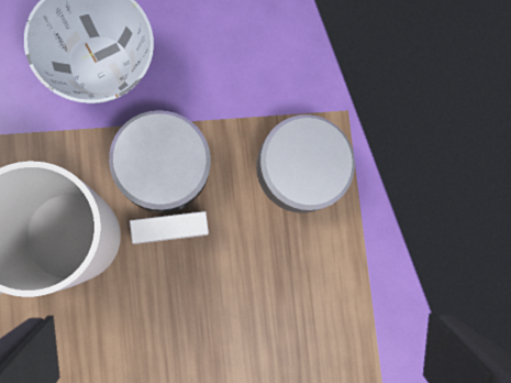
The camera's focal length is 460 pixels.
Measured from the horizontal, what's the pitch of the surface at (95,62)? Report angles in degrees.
0 deg
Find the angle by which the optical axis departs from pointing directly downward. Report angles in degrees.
12 deg
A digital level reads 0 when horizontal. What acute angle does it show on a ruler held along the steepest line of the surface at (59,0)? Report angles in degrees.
69 deg
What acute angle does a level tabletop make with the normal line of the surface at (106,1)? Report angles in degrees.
24 deg
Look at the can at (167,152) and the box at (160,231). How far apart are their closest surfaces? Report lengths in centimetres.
0.5 centimeters
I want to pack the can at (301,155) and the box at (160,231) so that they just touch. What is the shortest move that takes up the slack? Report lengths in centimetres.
5.8 centimeters
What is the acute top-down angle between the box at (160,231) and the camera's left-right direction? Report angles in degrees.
8 deg
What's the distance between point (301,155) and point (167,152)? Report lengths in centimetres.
11.5 centimeters
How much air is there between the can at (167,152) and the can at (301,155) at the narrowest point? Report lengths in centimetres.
4.3 centimeters
